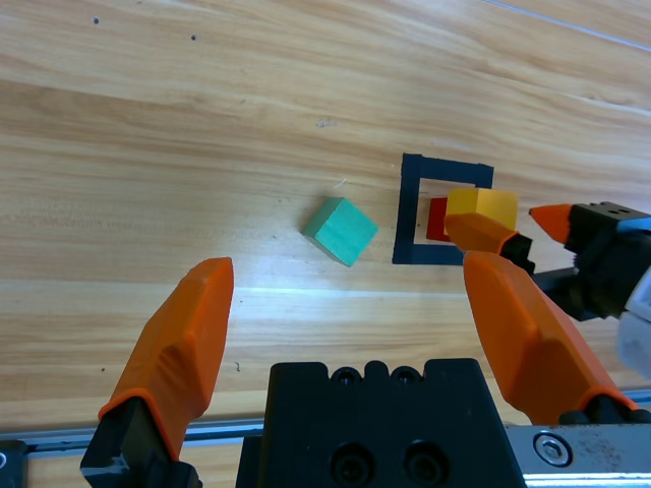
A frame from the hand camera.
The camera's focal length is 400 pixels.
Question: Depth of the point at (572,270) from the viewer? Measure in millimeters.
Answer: 264

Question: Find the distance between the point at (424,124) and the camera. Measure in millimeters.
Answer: 373

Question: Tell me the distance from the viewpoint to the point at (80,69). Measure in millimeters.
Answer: 286

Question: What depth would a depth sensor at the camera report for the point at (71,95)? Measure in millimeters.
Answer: 286

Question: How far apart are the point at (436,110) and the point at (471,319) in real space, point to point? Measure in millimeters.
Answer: 212

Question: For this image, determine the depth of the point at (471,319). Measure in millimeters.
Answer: 411

